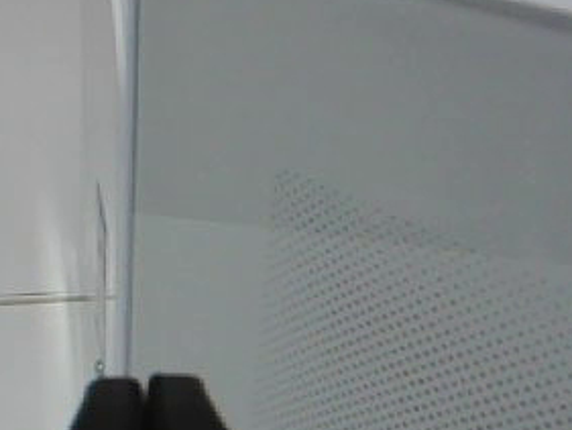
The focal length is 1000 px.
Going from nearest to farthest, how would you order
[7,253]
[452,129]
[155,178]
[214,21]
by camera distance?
[452,129] < [214,21] < [155,178] < [7,253]

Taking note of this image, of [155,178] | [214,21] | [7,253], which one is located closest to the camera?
[214,21]

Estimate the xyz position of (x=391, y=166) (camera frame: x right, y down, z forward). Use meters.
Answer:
(0.017, -0.008, 0.169)

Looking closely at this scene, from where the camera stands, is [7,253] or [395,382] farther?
[7,253]

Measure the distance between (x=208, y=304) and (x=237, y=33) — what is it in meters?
0.06

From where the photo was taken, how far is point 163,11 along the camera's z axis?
0.614 feet

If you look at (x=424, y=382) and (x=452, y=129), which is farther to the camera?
(x=424, y=382)

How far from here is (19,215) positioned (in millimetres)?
589

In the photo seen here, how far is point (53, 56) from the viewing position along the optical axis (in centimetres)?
82.6

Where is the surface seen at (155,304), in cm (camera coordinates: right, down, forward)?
(-2.9, 2.0, 22.4)

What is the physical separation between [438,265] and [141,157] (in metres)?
0.07

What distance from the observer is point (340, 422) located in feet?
0.66

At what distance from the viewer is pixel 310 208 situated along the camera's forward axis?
183 mm

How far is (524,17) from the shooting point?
146 mm

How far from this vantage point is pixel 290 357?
202 millimetres

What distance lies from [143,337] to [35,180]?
422 millimetres

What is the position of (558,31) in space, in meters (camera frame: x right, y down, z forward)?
(0.037, -0.025, 0.144)

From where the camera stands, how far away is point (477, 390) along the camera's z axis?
176mm

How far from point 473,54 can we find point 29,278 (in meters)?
0.42

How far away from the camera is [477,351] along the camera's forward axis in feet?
0.57

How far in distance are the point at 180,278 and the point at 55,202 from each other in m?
0.41

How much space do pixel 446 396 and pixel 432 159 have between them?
0.04 metres
